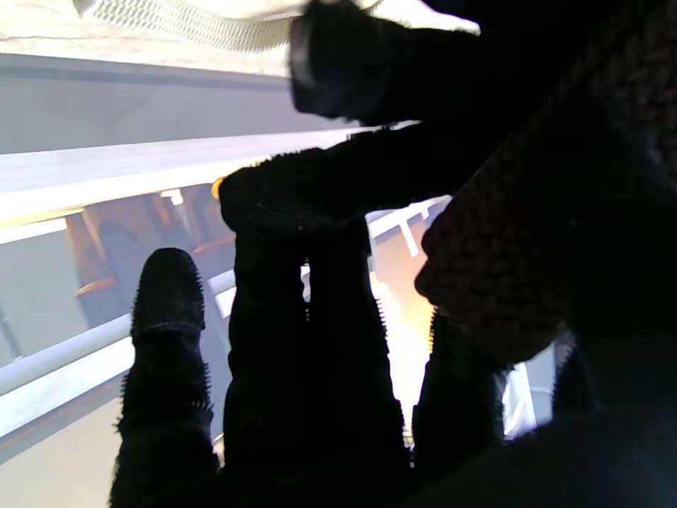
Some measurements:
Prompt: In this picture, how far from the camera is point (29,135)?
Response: 319 mm

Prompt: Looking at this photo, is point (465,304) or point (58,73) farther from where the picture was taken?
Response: Point (58,73)

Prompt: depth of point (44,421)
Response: 287 mm

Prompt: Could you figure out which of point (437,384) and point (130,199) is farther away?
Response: Point (130,199)

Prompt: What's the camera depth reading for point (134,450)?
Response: 100 mm

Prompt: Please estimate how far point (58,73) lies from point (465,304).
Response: 413 mm

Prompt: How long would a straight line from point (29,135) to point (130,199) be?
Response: 91 mm

